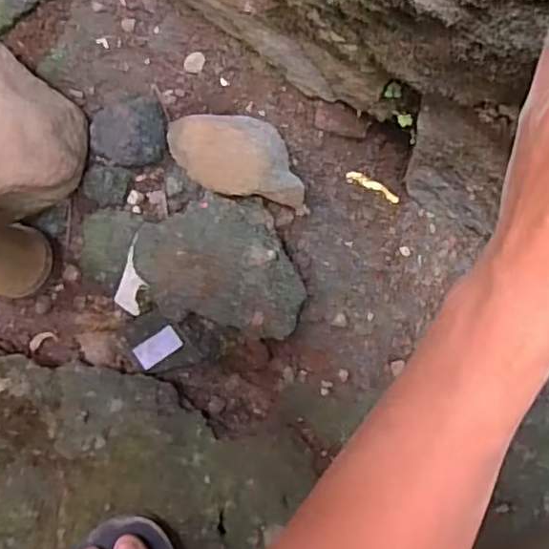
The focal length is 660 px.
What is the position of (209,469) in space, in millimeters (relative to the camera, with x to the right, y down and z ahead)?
(-57, 170, 602)

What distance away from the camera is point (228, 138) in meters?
0.564

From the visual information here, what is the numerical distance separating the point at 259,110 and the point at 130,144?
13.3 cm

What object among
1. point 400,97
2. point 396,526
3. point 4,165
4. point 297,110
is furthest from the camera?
point 297,110

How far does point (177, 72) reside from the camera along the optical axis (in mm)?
647

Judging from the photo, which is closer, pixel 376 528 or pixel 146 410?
pixel 376 528

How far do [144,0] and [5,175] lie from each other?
0.773ft

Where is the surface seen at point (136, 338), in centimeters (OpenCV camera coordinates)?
(-13.1, 5.8, 63.1)

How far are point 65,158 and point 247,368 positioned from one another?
0.260 meters

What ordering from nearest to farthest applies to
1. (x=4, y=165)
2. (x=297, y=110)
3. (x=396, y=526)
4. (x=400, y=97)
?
(x=396, y=526) → (x=400, y=97) → (x=4, y=165) → (x=297, y=110)

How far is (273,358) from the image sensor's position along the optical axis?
62.8 centimetres

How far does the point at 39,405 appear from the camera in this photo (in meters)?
0.606

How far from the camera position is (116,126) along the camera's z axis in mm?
609

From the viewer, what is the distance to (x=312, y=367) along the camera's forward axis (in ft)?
2.037

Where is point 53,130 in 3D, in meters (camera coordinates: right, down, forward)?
(-0.200, -0.132, 0.588)

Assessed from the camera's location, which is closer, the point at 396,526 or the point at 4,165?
the point at 396,526

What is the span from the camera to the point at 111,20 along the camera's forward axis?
0.658 m

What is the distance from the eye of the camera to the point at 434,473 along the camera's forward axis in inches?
10.81

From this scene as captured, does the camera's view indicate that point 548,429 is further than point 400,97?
Yes

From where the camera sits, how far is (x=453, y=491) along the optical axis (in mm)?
277

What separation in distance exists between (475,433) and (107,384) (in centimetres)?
40.7

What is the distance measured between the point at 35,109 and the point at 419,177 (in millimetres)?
354

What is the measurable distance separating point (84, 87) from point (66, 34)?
0.067 m
